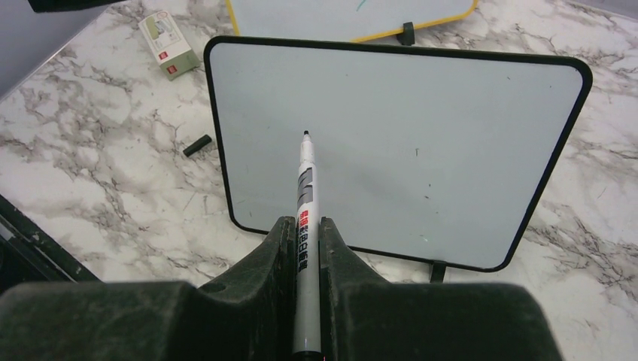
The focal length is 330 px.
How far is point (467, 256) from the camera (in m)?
0.328
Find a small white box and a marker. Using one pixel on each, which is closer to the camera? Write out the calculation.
Small white box: at (174, 54), depth ≈ 48.3 cm
Marker: at (306, 338), depth ≈ 9.0 cm
Comparison: 9.0 < 48.3
Answer: marker
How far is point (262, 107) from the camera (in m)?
0.292
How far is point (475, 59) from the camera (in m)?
0.232
